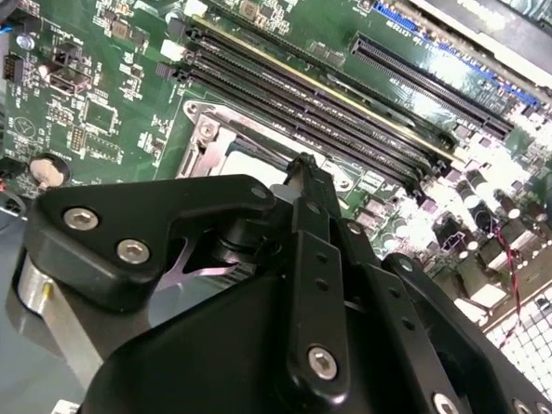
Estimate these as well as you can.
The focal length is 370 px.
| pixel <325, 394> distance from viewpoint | 0.06 m |
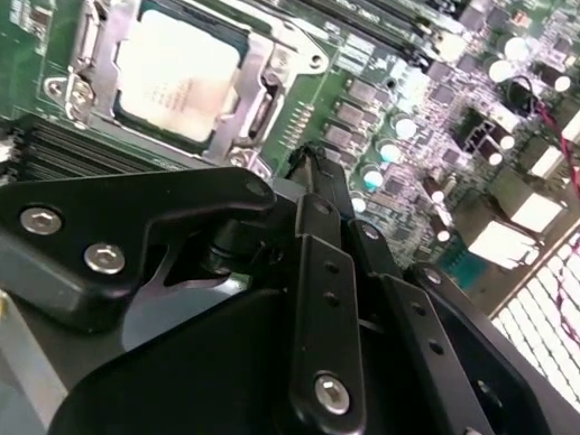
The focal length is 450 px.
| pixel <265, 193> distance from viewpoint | 0.12 m |
